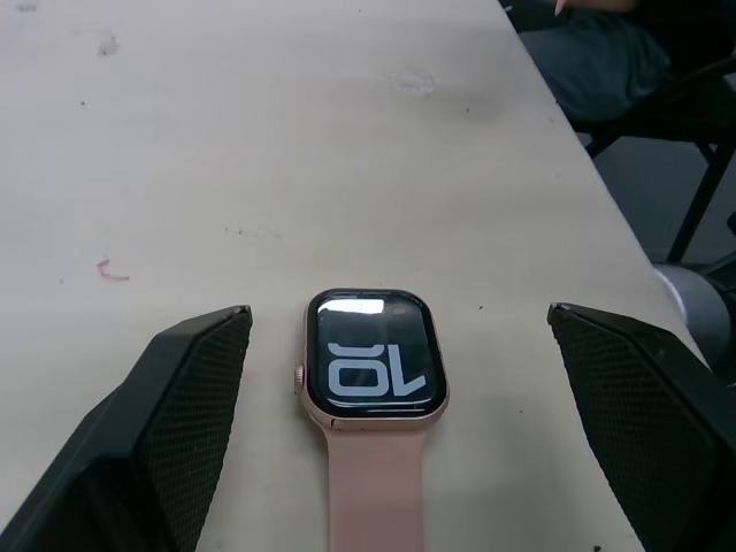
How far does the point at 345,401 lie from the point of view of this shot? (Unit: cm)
10.5 cm
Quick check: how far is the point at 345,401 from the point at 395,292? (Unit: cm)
3.5 cm
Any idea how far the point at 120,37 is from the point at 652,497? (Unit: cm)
26.2 cm
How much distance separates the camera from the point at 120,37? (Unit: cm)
21.4 cm
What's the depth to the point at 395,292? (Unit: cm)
12.7 cm
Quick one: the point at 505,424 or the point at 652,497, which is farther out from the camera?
The point at 505,424
